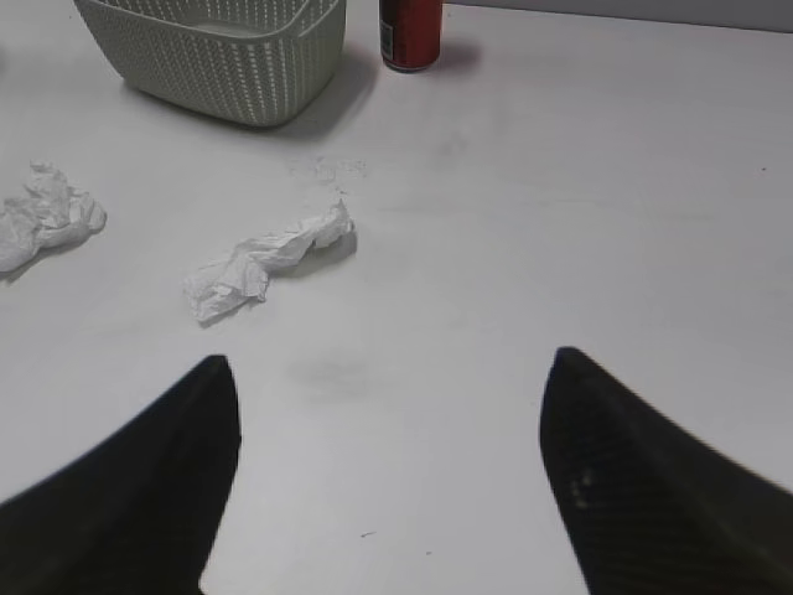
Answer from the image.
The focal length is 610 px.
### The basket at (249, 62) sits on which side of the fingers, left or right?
Left.

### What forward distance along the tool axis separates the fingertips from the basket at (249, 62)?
36.7 centimetres.

